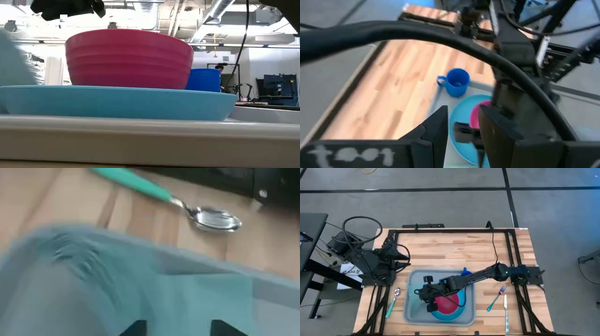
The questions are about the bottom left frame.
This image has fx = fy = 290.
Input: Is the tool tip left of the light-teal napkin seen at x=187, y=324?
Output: yes
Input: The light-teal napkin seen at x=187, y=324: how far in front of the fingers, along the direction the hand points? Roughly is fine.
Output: 14 cm
